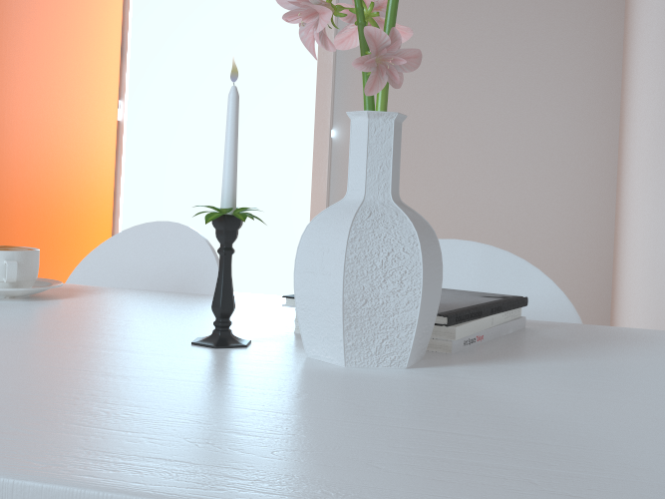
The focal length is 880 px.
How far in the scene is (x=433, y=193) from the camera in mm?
3486

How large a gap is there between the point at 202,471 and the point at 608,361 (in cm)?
55

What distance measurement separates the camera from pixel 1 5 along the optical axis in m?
3.02

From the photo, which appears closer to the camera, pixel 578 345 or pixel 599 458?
pixel 599 458

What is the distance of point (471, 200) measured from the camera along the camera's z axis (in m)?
3.45

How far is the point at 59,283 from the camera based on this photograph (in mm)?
1236

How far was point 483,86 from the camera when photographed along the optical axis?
3417 mm

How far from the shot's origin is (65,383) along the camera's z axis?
704mm

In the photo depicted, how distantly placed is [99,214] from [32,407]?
10.3 ft

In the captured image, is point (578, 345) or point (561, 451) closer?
point (561, 451)

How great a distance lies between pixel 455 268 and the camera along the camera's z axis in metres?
1.36

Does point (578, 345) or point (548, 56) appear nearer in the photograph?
point (578, 345)

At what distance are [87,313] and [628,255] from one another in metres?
1.96

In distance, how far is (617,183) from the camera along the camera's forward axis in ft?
10.7

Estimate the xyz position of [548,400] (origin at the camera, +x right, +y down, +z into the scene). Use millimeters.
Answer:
(176, 122, 725)

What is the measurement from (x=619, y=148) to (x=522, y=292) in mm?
2122

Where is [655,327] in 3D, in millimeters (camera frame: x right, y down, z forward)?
(685, 165, 1883)

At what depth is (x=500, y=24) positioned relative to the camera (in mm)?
3389

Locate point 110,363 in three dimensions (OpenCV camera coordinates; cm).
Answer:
(-20, 10, 79)

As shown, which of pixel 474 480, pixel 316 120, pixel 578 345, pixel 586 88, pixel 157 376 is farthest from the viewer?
pixel 316 120

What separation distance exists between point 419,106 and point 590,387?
2787mm

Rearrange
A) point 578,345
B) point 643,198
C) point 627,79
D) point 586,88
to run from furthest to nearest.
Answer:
point 586,88
point 627,79
point 643,198
point 578,345

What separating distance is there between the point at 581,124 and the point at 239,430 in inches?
117
